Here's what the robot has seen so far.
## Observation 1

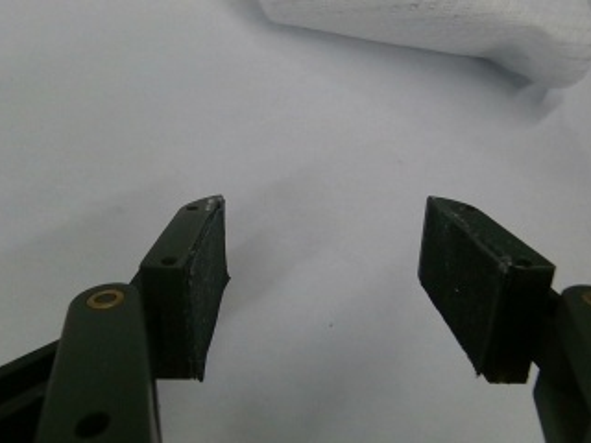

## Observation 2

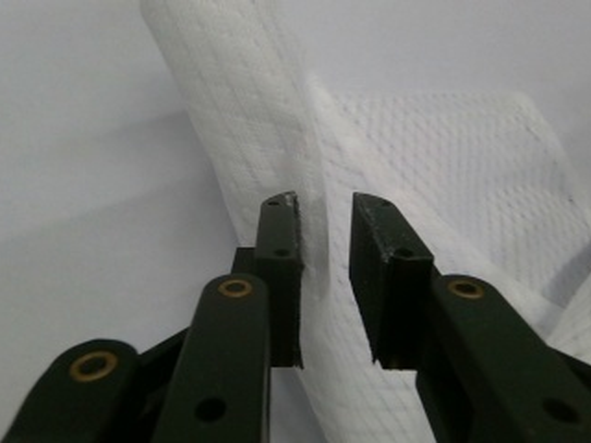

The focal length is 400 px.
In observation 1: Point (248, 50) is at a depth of 16.9 centimeters.
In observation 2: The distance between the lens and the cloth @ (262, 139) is 13.0 centimeters.
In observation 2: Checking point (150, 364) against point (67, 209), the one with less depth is point (150, 364).
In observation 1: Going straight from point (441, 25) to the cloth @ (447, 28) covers 0.4 centimeters.
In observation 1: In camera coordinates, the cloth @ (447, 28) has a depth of 17.7 centimeters.
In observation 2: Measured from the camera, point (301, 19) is 18.5 centimeters away.
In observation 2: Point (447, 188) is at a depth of 18.4 centimeters.
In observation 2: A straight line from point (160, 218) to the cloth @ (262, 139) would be 4.2 centimeters long.
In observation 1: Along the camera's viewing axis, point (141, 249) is 12.7 centimeters out.
